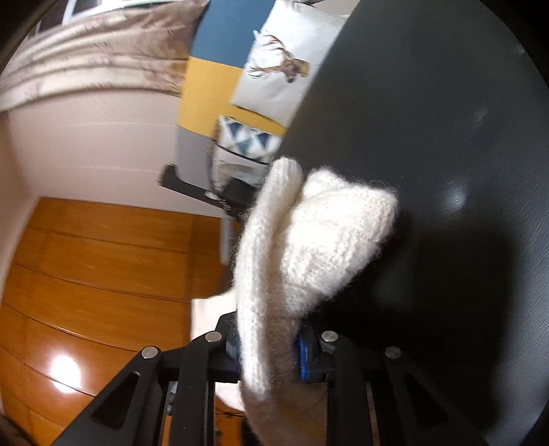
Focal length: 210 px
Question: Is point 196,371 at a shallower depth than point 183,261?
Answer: yes

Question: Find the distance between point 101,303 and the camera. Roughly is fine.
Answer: 105 cm

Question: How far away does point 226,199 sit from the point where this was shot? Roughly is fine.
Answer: 93 cm

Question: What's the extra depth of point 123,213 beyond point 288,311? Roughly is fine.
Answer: 140 cm

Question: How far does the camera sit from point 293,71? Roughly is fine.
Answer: 53 cm

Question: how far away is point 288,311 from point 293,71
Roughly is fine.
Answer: 74 cm

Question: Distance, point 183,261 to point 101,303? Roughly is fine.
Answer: 72 cm

